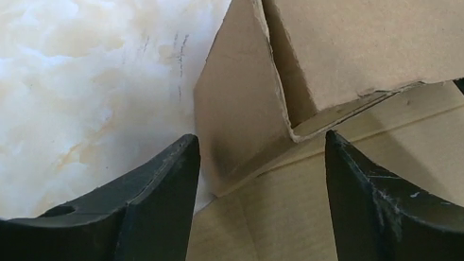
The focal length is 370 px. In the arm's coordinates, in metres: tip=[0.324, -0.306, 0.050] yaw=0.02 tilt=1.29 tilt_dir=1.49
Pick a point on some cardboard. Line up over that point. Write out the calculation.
Cardboard: pixel (325, 35)
Going straight down, the gripper lands at: (260, 142)
Error right in the picture ≈ -0.001 m
Error up in the picture ≈ 0.017 m
Picture right, in the arm's axes = (cos(yaw), sin(yaw)) = (cos(0.02), sin(0.02)) = (1.000, 0.020)
Picture up, in the arm's axes = (-sin(yaw), cos(yaw)) = (-0.020, 1.000)
Move = error right * picture right + error up * picture up = -0.001 * (1.000, 0.020) + 0.017 * (-0.020, 1.000) = (-0.001, 0.017) m
Target = tip + move = (0.324, -0.306) + (-0.001, 0.017) = (0.323, -0.289) m
Length of the move = sqrt((-0.001)^2 + 0.017^2) = 0.017 m
Already lined up (within 0.02 m)? 0.017 < 0.02, so yes
